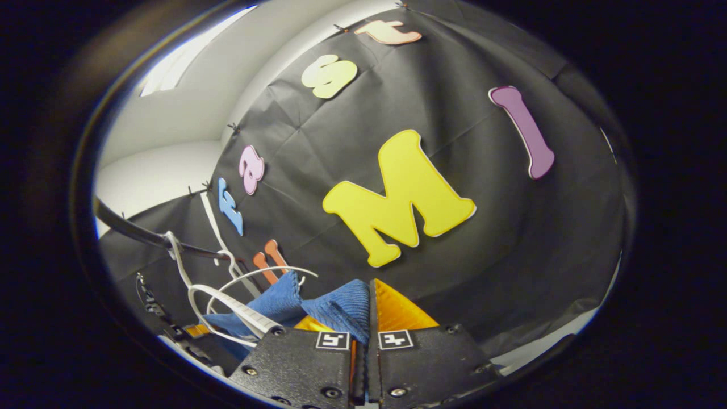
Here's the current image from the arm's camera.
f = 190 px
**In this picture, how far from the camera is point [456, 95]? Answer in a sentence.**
The estimated depth of point [456, 95] from the camera is 33.3cm.

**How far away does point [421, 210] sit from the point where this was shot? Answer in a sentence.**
From where the picture was taken, point [421, 210] is about 43.3cm away.

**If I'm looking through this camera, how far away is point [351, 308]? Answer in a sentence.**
Point [351, 308] lies at roughly 9.7cm from the camera.

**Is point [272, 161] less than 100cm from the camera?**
yep

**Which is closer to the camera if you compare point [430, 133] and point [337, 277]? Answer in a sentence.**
Looking at point [430, 133] and point [337, 277], the camera sits closer to point [430, 133].

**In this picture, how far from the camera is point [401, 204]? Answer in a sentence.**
The depth of point [401, 204] is 45.1cm.

